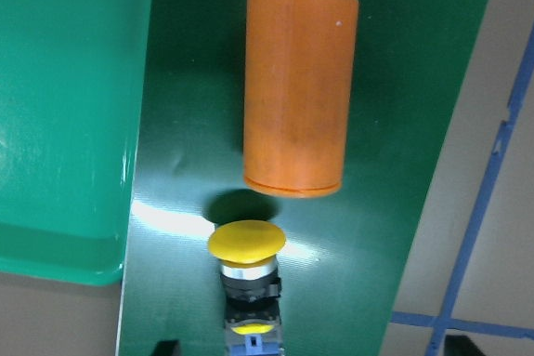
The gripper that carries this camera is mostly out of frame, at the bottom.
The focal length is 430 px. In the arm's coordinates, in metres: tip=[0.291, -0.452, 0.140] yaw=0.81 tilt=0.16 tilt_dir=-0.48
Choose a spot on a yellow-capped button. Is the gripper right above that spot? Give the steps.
Yellow-capped button: pixel (248, 242)
Spot straight below the gripper: (294, 265)
Offset right in the picture ≈ -0.024 m
Offset up in the picture ≈ 0.020 m
Picture right, in the arm's axes = (cos(yaw), sin(yaw)) = (cos(0.81), sin(0.81)) = (0.689, 0.724)
Picture up, in the arm's axes = (-sin(yaw), cos(yaw)) = (-0.724, 0.689)
Move = offset right · picture right + offset up · picture up = -0.024 · (0.689, 0.724) + 0.020 · (-0.724, 0.689) = (-0.031, -0.004) m
New position = tip + move = (0.291, -0.452) + (-0.031, -0.004) = (0.260, -0.456) m
Distance to move = √((-0.031)² + (-0.004)²) = 0.031 m
Lined up (within 0.02 m)? 0.031 ≥ 0.02, so no
